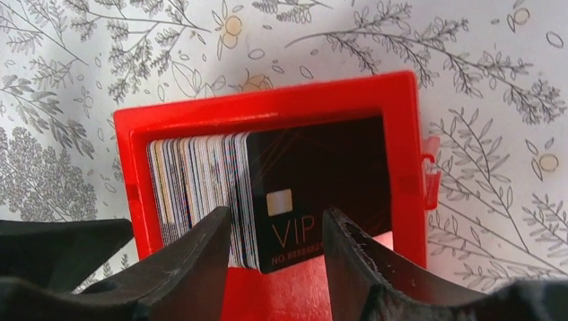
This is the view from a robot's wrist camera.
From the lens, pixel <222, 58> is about 22 centimeters away.
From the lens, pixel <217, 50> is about 22 centimeters away.
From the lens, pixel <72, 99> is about 27 centimeters away.
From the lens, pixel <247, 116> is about 14 centimeters away.
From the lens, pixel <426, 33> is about 18 centimeters away.
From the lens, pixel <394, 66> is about 19 centimeters away.
